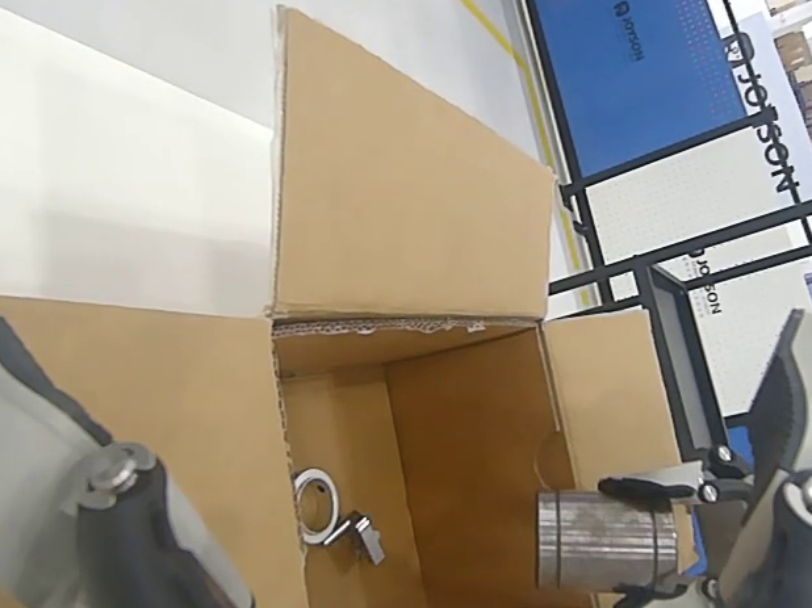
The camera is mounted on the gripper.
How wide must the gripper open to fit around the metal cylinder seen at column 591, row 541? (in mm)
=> It's about 46 millimetres across.
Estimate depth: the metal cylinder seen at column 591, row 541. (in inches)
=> Depth: 12.2 inches.
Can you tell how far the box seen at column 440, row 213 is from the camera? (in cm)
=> The camera is 35.9 centimetres from the box seen at column 440, row 213.
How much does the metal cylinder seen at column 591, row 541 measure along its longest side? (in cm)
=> around 7.0 centimetres
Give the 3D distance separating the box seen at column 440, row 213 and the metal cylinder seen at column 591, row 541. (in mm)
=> Roughly 192 millimetres in a straight line.
